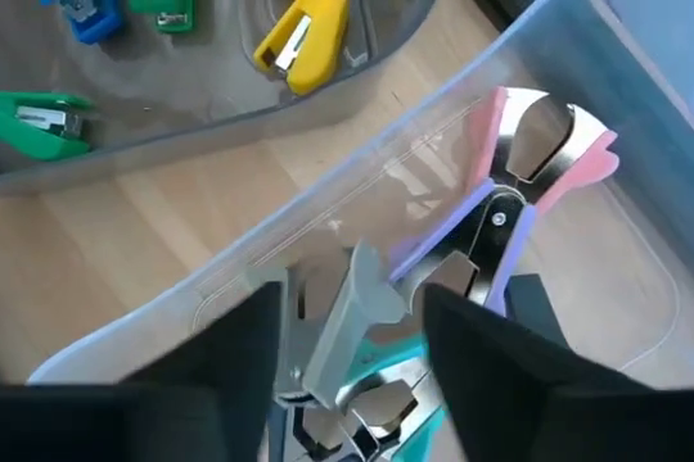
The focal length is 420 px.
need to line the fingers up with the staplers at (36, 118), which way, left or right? Going by the photo, left.
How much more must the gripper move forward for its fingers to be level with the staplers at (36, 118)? 7.2 cm or so.
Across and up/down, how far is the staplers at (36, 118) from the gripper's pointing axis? Shift 12.1 cm left and 3.9 cm up.
